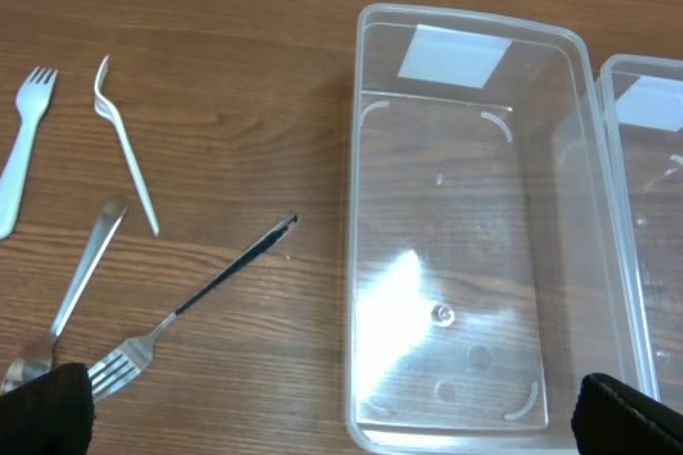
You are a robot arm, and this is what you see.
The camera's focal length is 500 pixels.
Does the thin white plastic fork at 106,107 have to be shifted right or left in the frame to come in line with the gripper?
=> Right.
Tell me if the fingertips are on the left or right side of the metal fork at 123,365 as seen in the image.
=> Right.
Image-space vertical direction of the thin white plastic fork at 106,107 relative to the metal fork at 123,365: up or down?
=> Up.
